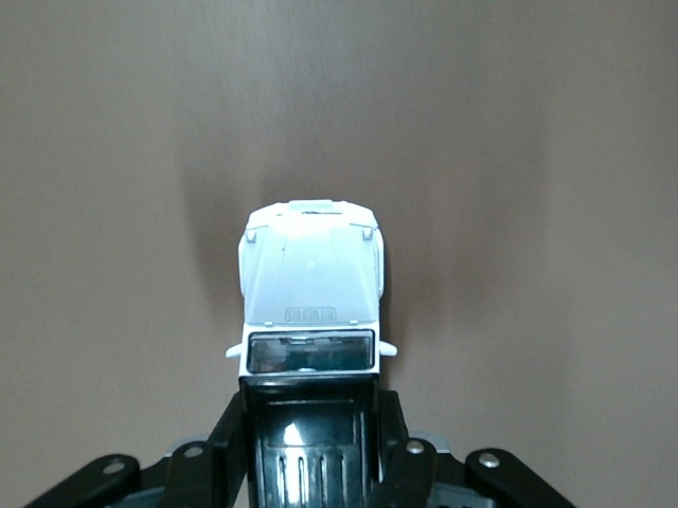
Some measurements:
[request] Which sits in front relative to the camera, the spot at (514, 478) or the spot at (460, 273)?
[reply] spot at (514, 478)
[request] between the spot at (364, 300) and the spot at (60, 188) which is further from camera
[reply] spot at (60, 188)
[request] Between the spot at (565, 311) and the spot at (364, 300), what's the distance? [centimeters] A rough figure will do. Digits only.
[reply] 10
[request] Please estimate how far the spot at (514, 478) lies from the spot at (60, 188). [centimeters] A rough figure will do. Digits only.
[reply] 19
